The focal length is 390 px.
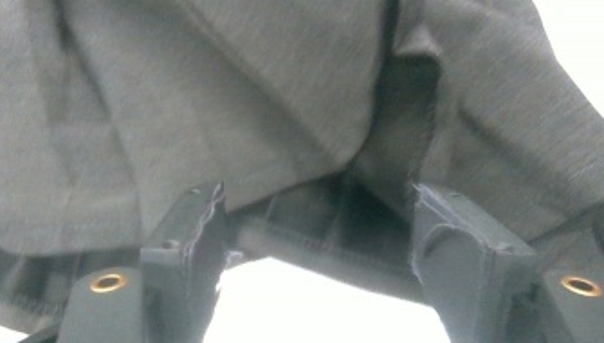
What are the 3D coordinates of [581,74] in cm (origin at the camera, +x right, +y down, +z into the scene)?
(13.8, -4.8, 20.1)

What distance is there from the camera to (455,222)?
76 mm

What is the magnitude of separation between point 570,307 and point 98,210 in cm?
15.6

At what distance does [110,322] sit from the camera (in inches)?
2.12

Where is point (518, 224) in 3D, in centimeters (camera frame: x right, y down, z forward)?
(5.8, 1.4, 10.8)

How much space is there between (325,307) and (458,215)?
0.119m

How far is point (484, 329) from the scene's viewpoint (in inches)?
2.69

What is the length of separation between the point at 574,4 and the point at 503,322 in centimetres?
21.7

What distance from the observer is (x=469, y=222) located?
0.241 feet

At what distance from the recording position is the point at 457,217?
76 mm

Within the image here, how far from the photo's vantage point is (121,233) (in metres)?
0.151

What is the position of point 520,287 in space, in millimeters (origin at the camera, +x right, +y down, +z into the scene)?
(36, 19, 66)

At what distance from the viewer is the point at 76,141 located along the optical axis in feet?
0.531

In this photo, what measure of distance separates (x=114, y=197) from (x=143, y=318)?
0.377 feet

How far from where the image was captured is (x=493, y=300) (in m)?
0.067

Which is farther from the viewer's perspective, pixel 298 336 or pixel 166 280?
pixel 298 336

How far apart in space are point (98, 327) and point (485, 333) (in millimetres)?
63

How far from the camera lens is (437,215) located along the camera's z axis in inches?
3.23
